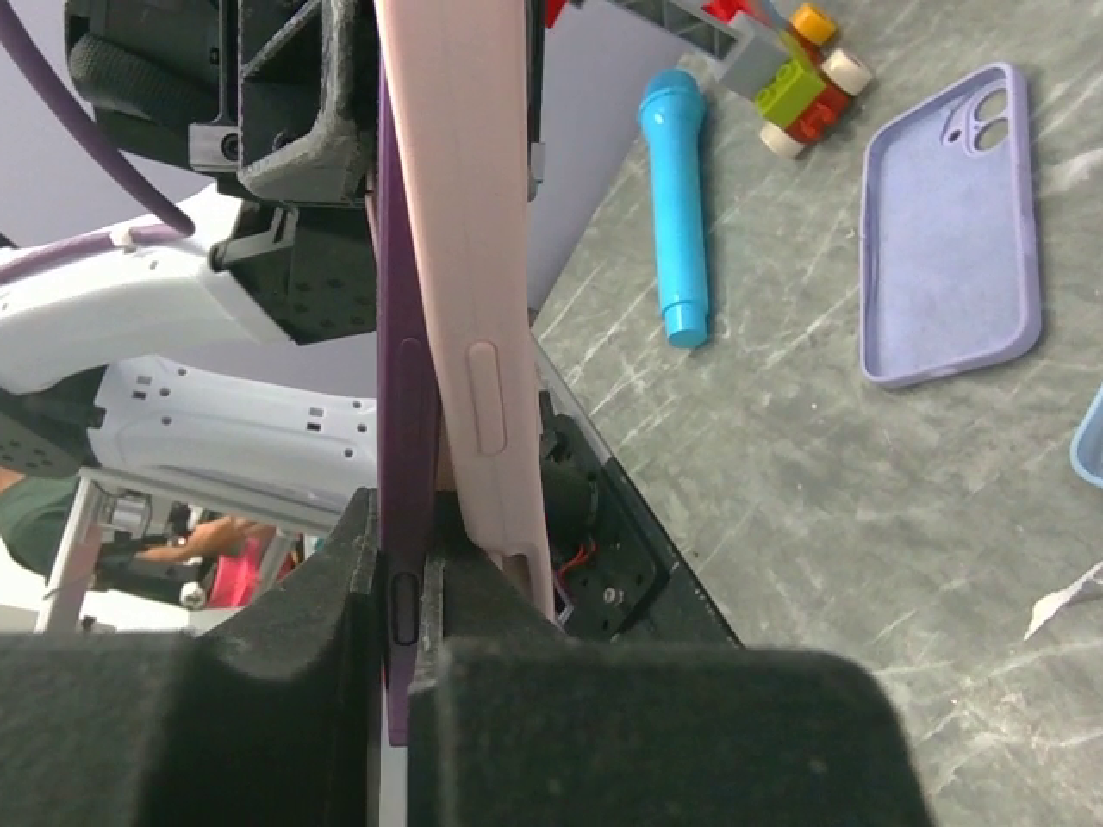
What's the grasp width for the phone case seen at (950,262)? 81 mm.
